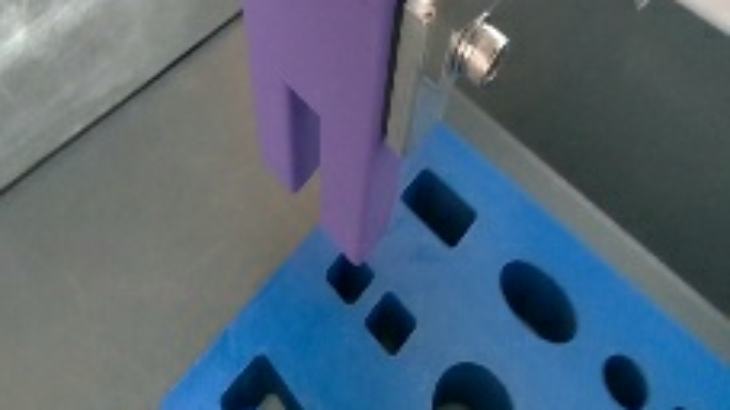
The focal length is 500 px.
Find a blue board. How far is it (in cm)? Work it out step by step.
Pixel: (488, 382)
Edge pixels: (222, 339), (689, 339)
Size in the image = 689 − 222 = 467 px
Real size ≈ 25.8 cm
Depth = focal length × real size ÷ size in the image = 500 × 25.8 ÷ 467 = 27.6 cm
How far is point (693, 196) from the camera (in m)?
0.319
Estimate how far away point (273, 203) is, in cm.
39.1
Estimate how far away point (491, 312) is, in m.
0.285
